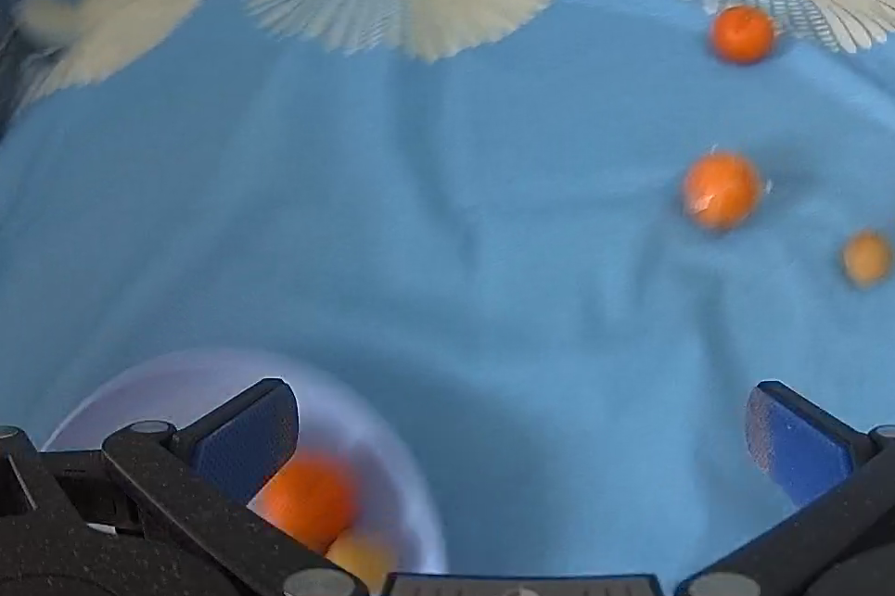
If we cropped this photo down to only its right half, would the orange fruit at x=722, y=183 still be in it? Answer: Yes.
In a 1x2 grid whose cells are indexed by increasing x, which cell contains the orange fruit at x=722, y=183, column 1 or column 0? Answer: Column 1.
